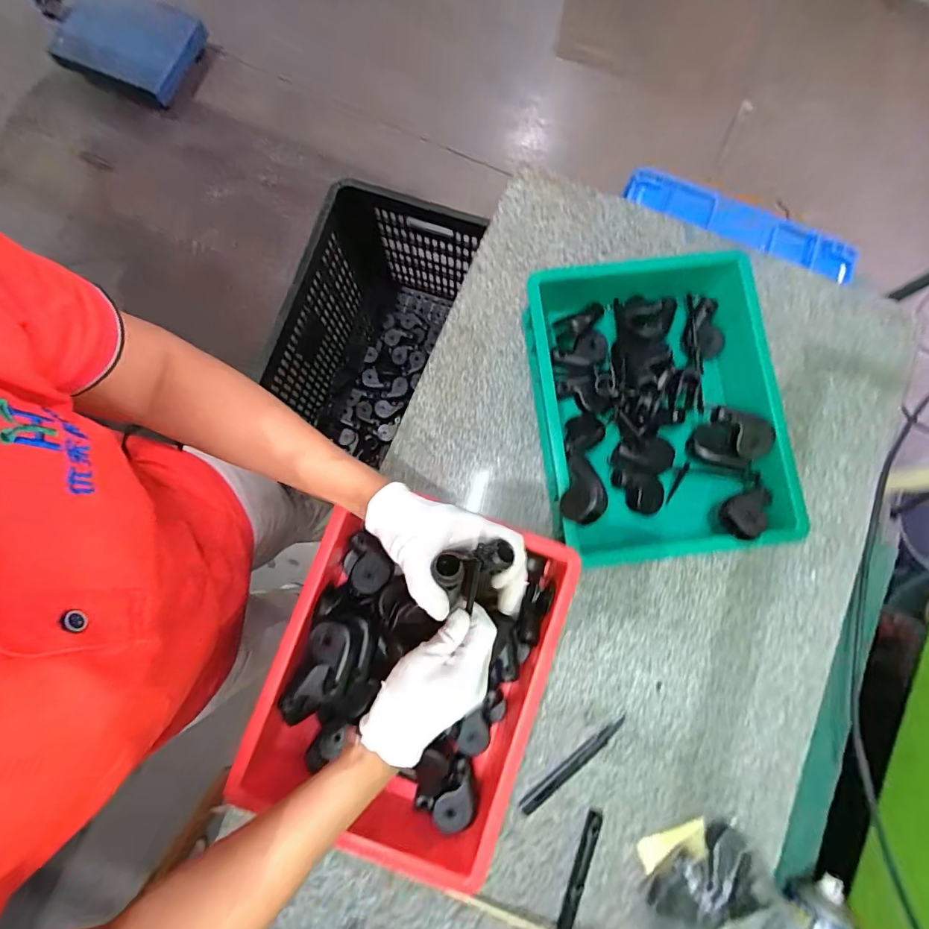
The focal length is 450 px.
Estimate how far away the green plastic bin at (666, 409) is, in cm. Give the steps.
Opposite edges: (635, 260), (679, 557)
True size parallel to the image plane ≈ 35.3 cm
Size in pixels = √((679 − 635)² + (557 − 260)²) = 300 px
Distance = focal length × true size ÷ size in pixels = 450 × 35.3 ÷ 300 = 52.9 cm
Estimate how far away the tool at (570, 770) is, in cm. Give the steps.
Opposite edges: (520, 811), (625, 715)
True size parallel to the image plane ≈ 16.4 cm
Size in pixels = √((625 − 520)² + (811 − 715)²) = 142 px
Distance = focal length × true size ÷ size in pixels = 450 × 16.4 ÷ 142 = 52.0 cm
